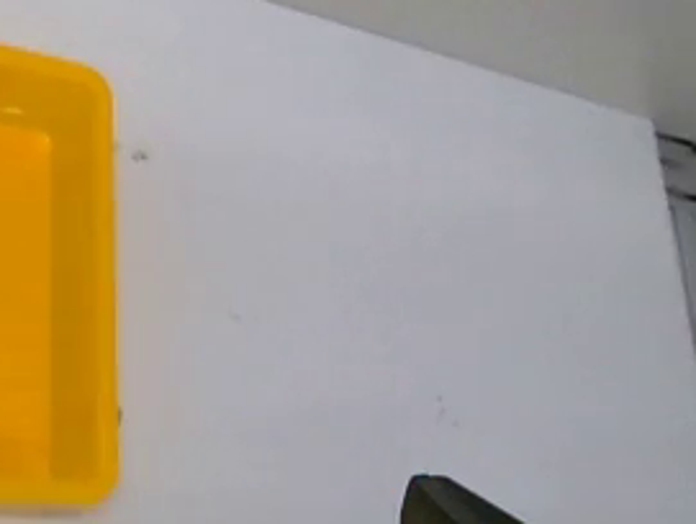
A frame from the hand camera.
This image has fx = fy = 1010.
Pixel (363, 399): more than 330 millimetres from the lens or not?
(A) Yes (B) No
A

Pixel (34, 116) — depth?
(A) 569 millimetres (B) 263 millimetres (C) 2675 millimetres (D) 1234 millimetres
A

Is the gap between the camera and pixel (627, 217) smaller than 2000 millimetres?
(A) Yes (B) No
A

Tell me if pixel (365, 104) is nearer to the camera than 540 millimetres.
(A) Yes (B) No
B

